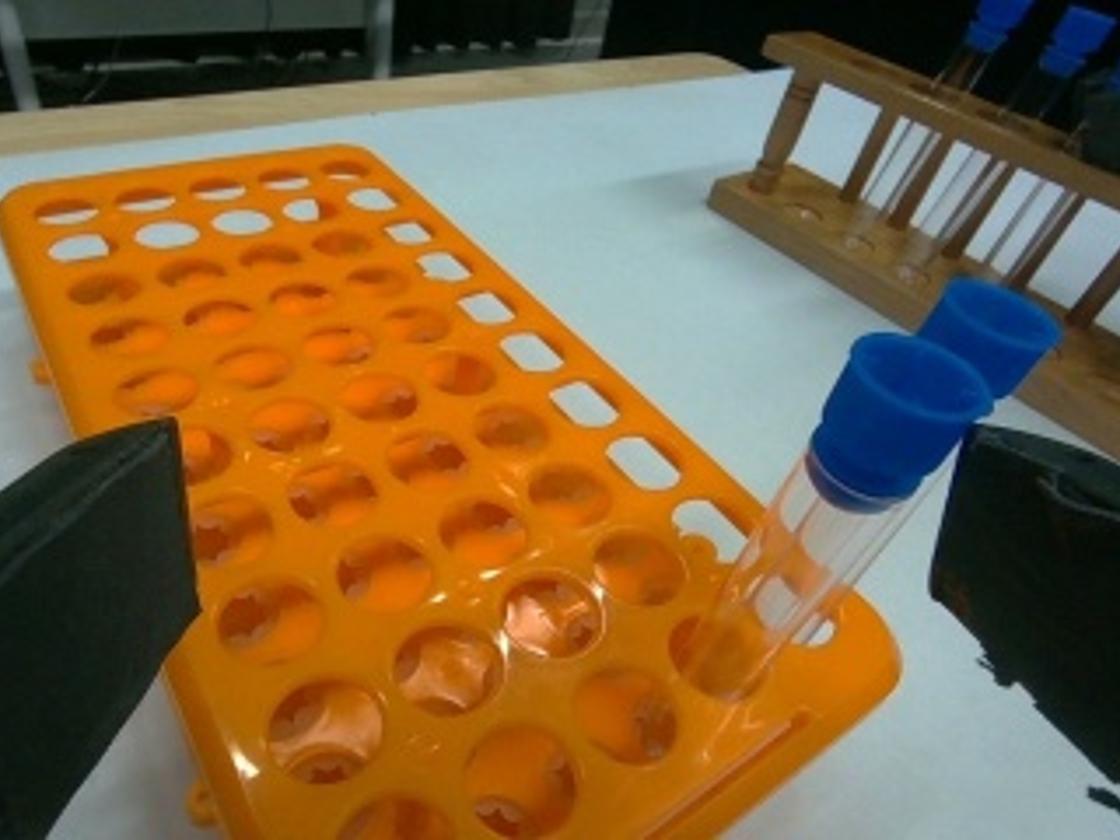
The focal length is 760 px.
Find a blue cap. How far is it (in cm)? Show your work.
Pixel: (988, 323)
Edge pixels: (946, 294), (1033, 365)
Size in pixels = sqrt((1033 - 946)^2 + (365 - 294)^2) = 112 px
True size: about 1.4 cm
Distance = focal length * true size / size in pixels = 760 * 1.4 / 112 = 9.5 cm
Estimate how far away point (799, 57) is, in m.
0.336
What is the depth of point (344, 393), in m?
0.181
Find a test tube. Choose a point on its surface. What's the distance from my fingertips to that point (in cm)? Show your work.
Where the fingertips would meet: at (555, 471), depth: about 11.4 cm
Test tube: at (918, 386), depth: about 9.2 cm
Forward = object depth - fingertip depth = 9.2 - 11.4 = -2.2 cm
Right of the fingertips: about 4.2 cm
Down from the fingertips: about -1.2 cm
Straight-line distance = sqrt(forward^2 + right^2 + down^2) = sqrt((-2.2)^2 + 4.2^2 + (-1.2)^2) = 4.9 cm
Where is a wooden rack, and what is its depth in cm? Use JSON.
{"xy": [1111, 390], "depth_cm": 29.8}
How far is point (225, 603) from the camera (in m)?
0.134
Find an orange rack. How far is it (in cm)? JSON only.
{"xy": [467, 523], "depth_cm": 15.9}
